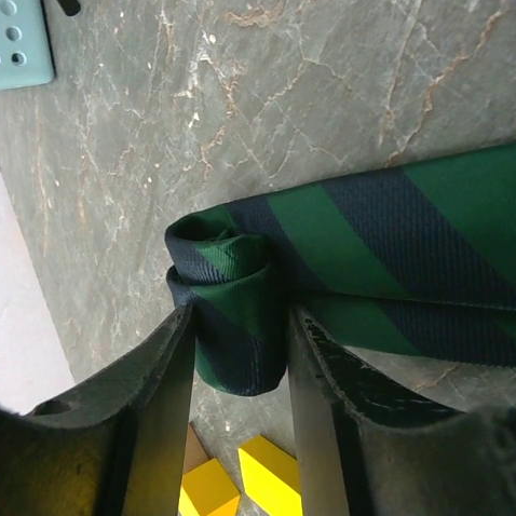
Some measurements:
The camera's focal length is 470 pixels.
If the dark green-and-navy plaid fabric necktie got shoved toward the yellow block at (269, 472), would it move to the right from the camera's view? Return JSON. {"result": "no"}
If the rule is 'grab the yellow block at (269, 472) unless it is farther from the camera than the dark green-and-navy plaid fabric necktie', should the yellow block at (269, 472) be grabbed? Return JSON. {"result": "no"}
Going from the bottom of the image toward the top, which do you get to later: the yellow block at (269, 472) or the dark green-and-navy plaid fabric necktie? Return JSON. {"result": "the dark green-and-navy plaid fabric necktie"}
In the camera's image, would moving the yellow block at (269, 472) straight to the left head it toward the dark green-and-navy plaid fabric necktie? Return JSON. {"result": "no"}
